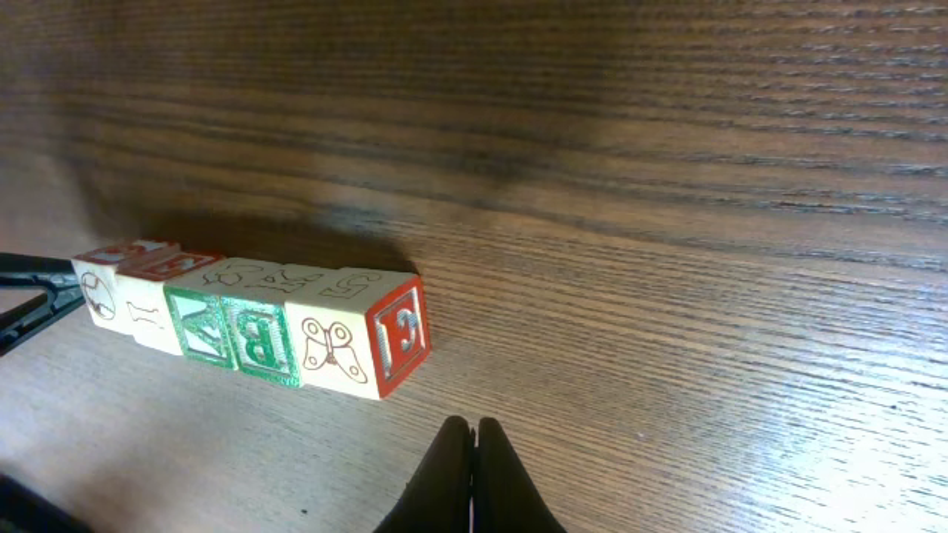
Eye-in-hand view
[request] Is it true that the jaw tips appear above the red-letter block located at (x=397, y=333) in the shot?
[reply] No.
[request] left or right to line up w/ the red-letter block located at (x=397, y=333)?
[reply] Left.
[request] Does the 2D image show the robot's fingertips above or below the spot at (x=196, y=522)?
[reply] Above.
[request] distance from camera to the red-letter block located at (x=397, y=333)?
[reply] 5.7 inches.
